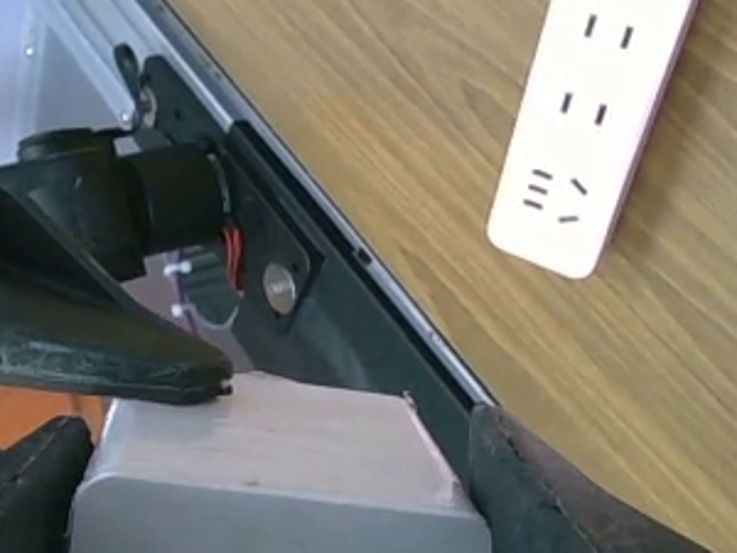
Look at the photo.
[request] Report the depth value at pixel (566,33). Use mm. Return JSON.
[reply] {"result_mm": 336}
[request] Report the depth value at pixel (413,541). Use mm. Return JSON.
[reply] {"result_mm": 126}
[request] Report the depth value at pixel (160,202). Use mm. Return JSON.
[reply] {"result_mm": 548}
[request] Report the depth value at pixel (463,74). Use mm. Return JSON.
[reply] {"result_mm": 428}
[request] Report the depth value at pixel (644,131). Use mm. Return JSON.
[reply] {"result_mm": 340}
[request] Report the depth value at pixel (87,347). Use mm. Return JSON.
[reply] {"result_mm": 152}
